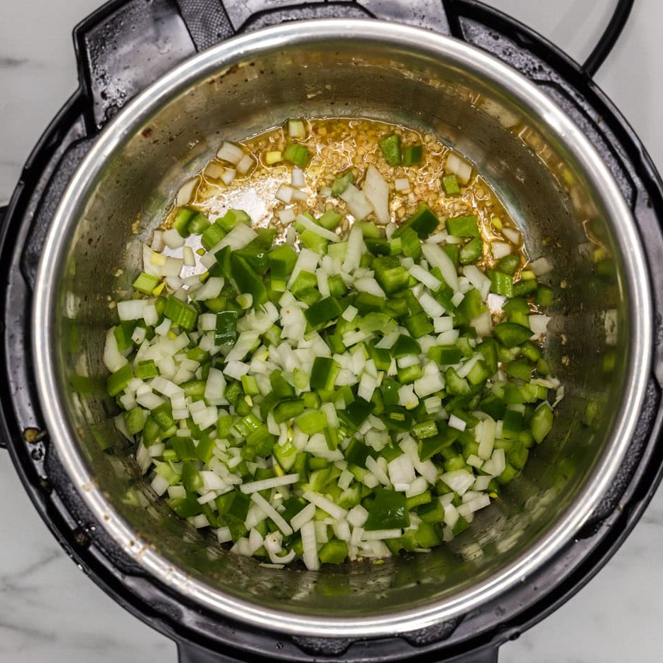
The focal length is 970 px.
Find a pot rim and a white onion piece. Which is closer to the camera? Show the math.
Pot rim: pixel (220, 64), depth ≈ 37.2 cm
White onion piece: pixel (269, 483), depth ≈ 41.4 cm
Depths: 37.2 < 41.4
Answer: pot rim
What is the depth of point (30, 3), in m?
0.455
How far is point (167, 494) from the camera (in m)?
0.424
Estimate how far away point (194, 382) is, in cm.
41.9
